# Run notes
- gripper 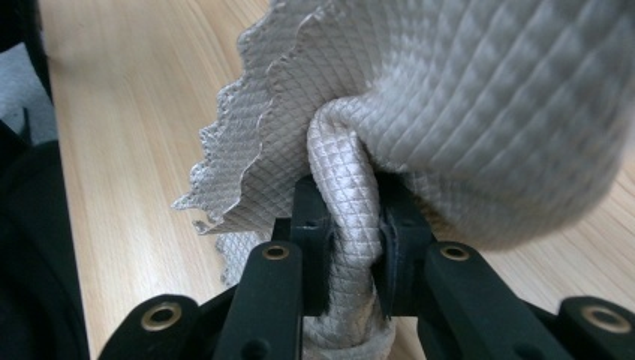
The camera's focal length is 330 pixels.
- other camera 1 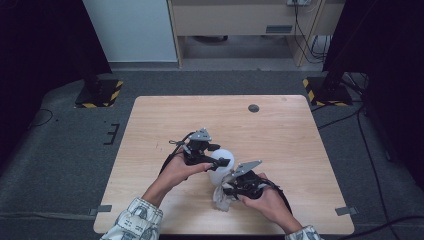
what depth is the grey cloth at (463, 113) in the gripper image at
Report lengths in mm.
Approximately 59 millimeters

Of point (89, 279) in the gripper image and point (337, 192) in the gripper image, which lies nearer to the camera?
Point (337, 192) in the gripper image

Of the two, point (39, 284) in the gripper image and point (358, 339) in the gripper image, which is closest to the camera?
Point (358, 339) in the gripper image

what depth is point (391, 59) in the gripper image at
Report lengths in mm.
Approximately 69 millimeters

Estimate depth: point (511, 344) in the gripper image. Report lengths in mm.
Approximately 46 millimeters

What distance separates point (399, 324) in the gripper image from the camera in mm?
Approximately 103 millimeters

